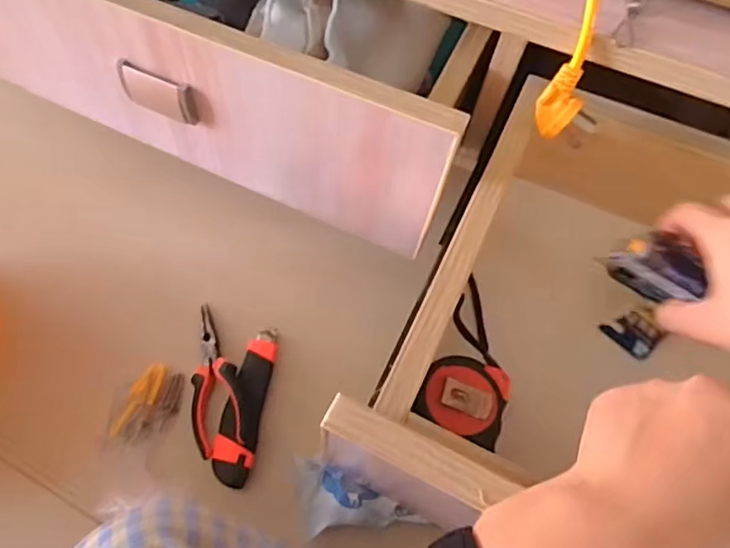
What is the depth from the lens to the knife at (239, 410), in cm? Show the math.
Edge pixels: (264, 330), (231, 488)
Actual size parallel to the image plane ≈ 15.9 cm
Size in pixels = √((264 − 231)² + (488 − 330)²) = 161 px
Focal length ≈ 570 px
Distance from the camera = focal length × actual size / size in pixels = 570 × 15.9 / 161 = 56.3 cm
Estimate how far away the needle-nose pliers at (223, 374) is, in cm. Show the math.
Edge pixels: (205, 304), (211, 459)
Actual size parallel to the image plane ≈ 15.6 cm
Size in pixels = √((211 − 205)² + (459 − 304)²) = 155 px
Distance from the camera = focal length × actual size / size in pixels = 570 × 15.6 / 155 = 57.4 cm
